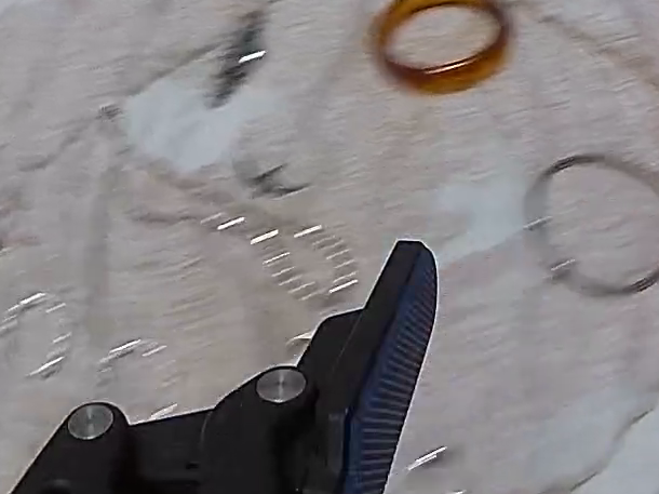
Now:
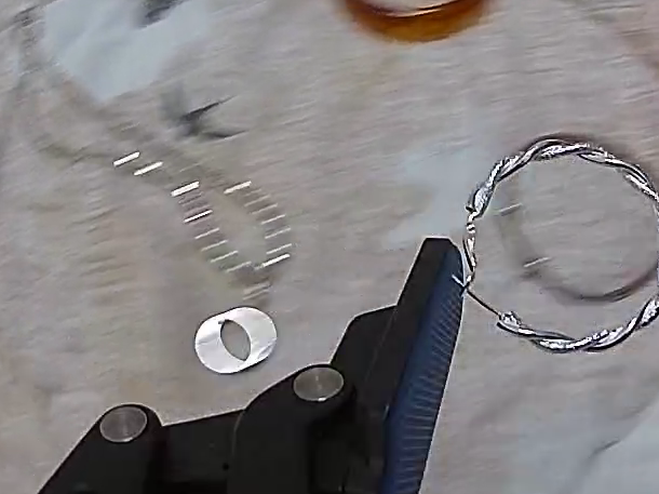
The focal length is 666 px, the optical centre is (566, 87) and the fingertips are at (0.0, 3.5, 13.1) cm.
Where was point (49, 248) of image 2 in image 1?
[149, 297]
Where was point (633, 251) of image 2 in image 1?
[648, 249]
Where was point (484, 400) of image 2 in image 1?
[522, 385]
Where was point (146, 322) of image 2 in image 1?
[235, 347]
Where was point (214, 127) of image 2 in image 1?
[283, 184]
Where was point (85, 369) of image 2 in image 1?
[187, 390]
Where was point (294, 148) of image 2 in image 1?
[350, 195]
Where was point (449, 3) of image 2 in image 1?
[473, 56]
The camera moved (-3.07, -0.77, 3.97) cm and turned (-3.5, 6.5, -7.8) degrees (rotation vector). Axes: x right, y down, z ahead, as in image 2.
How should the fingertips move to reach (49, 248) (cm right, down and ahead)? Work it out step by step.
In image 1: (149, 297)
Lens distortion: too large to triangulate
Estimated depth ≈ 18.6 cm
Right of the camera ≈ -19.2 cm
Down from the camera ≈ 6.0 cm
Offset = (right, down, depth) - fingertips = (-19.2, 6.0, 18.6) - (0.0, 3.5, 13.1) = (-19.2, 2.5, 5.5) cm
Would closing now pinch that exact spot? no
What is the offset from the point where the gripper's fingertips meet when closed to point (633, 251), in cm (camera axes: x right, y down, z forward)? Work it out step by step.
In image 1: (648, 249)
Lens distortion: small
Corrected for the turn = (648, 249) rotated by (3.5, -6.5, 7.8) degrees = (552, 210)
Parallax in x = 552 - 633 = -81 px
Pixels from centre = 552 - 566 = -14 px
Depth = (focal length * move right - pixels from centre * move ahead) / parallax = (666 * (-3.07) - (-14) * 3.97) / (-81) = (-2044.62 - (-55.58)) / (-81) = -1989.04 / (-81) = 24.6 cm
Right of the camera ≈ 2.5 cm
Down from the camera ≈ 6.3 cm
Offset = (right, down, depth) - fingertips = (2.5, 6.3, 24.6) - (0.0, 3.5, 13.1) = (2.5, 2.8, 11.5) cm
Would closing now pinch that exact spot? no
